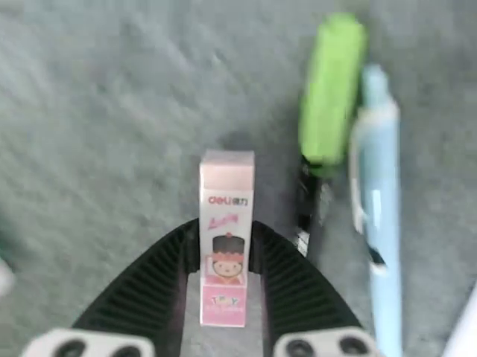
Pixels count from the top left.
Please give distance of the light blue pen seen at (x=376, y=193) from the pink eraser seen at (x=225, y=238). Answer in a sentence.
It comes to 5.5 centimeters.
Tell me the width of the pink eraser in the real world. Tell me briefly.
Around 1.7 centimeters across.
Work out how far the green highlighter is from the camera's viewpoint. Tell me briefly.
Around 10.3 centimeters.
